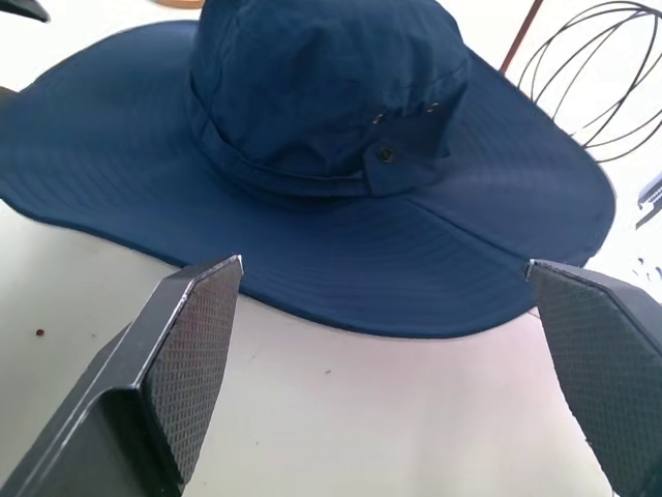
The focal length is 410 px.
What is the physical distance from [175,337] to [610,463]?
7.8cm

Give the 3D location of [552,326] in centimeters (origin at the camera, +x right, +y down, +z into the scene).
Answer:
(5.1, 1.8, 9.2)

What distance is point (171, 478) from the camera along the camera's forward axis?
6.6 centimetres

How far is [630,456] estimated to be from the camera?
0.217 ft

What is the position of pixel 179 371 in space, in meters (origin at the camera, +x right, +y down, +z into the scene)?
(-0.024, 0.020, 0.067)

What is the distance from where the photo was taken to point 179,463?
6.5 centimetres

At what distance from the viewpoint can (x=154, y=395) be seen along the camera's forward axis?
0.059m

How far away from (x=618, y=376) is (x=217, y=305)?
7.6cm

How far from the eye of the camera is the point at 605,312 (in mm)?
73

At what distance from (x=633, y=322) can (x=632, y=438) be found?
19mm

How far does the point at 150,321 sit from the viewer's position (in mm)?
66

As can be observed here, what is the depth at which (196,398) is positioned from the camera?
0.237 ft

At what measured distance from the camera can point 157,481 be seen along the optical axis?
0.212 ft

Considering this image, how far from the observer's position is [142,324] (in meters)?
0.066

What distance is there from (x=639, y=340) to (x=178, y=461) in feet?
0.252

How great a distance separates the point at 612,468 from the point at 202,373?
75 mm

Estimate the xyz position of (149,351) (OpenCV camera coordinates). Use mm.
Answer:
(-26, 16, 61)
